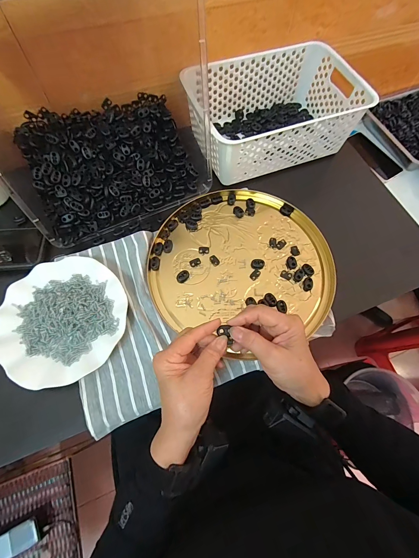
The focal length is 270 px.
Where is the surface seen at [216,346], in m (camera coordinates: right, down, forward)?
(0.008, 0.079, 0.312)

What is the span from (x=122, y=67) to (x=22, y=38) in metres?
0.137

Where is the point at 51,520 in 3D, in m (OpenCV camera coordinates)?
(-0.382, 0.586, 0.645)

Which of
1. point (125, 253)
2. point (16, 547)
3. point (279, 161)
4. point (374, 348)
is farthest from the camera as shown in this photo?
point (374, 348)

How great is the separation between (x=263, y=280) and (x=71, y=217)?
0.331m

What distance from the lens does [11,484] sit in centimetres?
67.2

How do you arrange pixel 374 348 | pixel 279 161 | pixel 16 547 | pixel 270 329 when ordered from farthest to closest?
1. pixel 374 348
2. pixel 16 547
3. pixel 279 161
4. pixel 270 329

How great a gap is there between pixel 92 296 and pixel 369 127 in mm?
823

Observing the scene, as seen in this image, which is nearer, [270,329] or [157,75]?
[270,329]

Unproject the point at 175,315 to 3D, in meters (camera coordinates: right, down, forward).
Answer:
(-0.052, 0.056, 0.408)

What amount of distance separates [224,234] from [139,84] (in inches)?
12.00

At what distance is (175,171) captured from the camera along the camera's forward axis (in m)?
0.490

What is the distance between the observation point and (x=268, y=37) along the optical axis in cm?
49.6

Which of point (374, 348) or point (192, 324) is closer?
point (192, 324)

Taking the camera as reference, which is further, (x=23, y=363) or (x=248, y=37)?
(x=248, y=37)

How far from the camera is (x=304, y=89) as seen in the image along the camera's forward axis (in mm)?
593

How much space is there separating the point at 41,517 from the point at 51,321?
1.988ft

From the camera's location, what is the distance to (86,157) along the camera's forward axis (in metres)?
0.441

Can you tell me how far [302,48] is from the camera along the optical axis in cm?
53.0

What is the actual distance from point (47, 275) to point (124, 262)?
11.8cm

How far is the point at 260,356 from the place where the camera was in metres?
0.295

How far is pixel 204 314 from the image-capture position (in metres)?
0.412

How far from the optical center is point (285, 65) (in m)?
0.546
